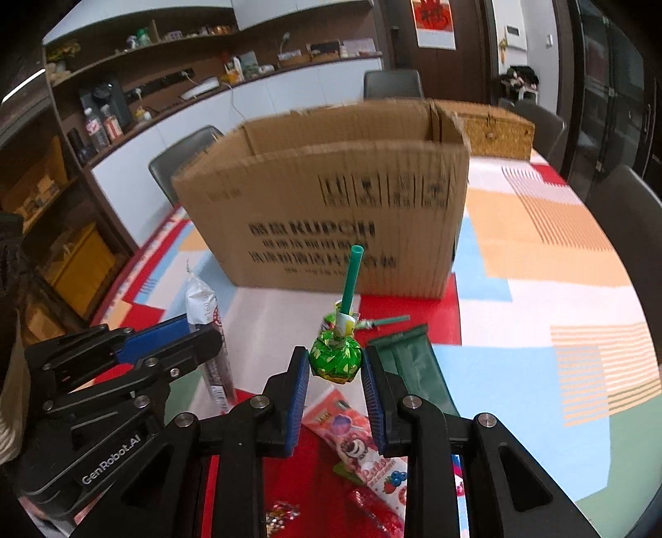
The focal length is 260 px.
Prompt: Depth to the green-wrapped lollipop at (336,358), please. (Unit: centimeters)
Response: Approximately 10.5 cm.

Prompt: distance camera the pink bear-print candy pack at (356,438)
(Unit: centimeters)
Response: Estimated at 14.6 cm.

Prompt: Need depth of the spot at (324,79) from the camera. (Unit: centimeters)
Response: Maybe 143.9 cm.

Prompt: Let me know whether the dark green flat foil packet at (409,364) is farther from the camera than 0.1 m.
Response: Yes.

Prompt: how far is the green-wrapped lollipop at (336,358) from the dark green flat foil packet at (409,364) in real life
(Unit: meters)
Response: Straight line: 0.105 m.

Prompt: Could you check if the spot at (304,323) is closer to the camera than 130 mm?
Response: No.

